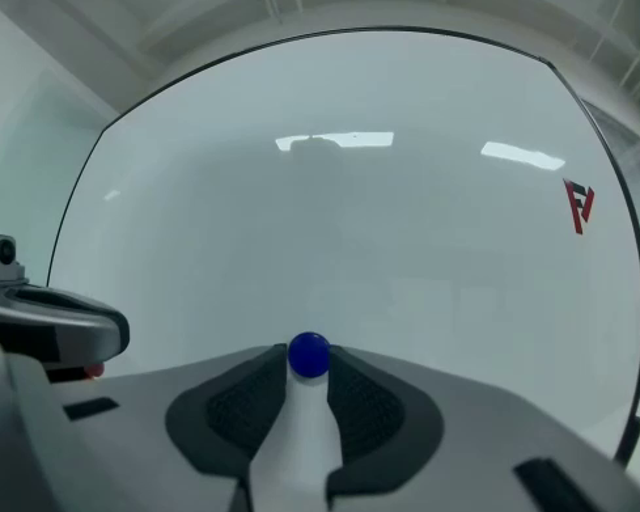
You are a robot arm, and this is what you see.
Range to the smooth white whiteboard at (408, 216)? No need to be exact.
14cm.

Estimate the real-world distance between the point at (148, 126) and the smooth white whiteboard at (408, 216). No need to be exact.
47cm.

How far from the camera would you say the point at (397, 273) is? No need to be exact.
13cm.

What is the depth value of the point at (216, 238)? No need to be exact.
17cm.

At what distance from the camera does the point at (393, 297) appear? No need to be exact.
13cm.

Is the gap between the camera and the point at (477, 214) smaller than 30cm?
Yes.

